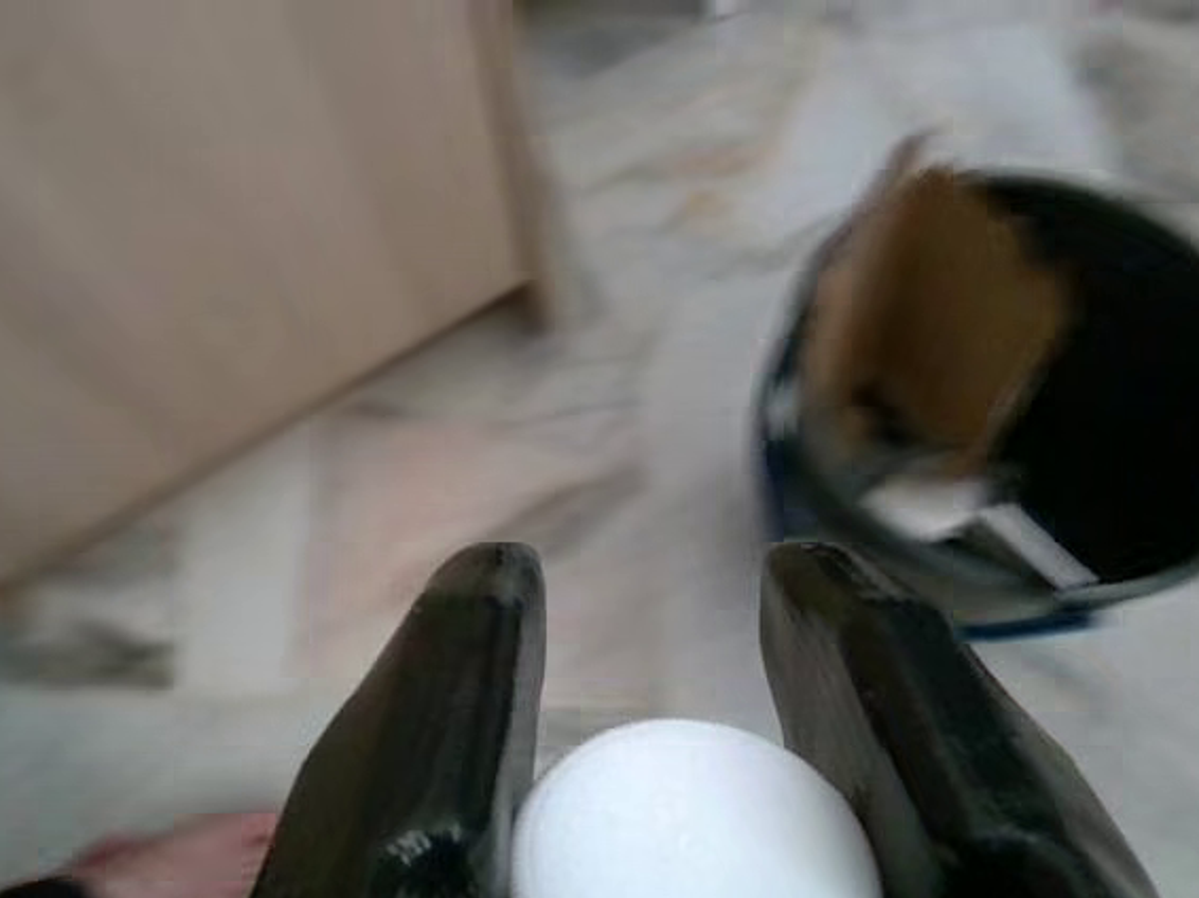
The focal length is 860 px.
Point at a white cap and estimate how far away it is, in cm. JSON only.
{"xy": [698, 867], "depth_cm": 6.2}
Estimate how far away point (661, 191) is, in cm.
91.9
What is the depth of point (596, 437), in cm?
82.4
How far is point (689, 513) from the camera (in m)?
0.80
